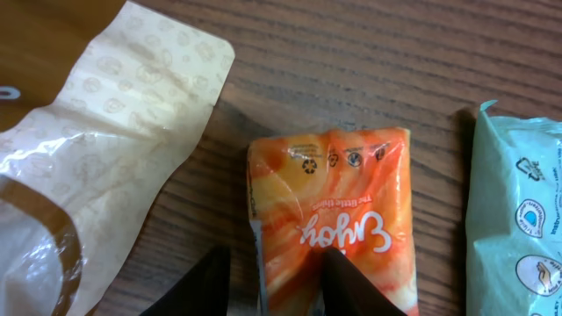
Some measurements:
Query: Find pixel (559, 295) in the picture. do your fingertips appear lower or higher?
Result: higher
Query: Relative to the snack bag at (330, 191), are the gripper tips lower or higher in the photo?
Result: lower
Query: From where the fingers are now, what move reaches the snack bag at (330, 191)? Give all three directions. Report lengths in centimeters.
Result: right by 1.6 cm, up by 2.6 cm, forward by 0.2 cm
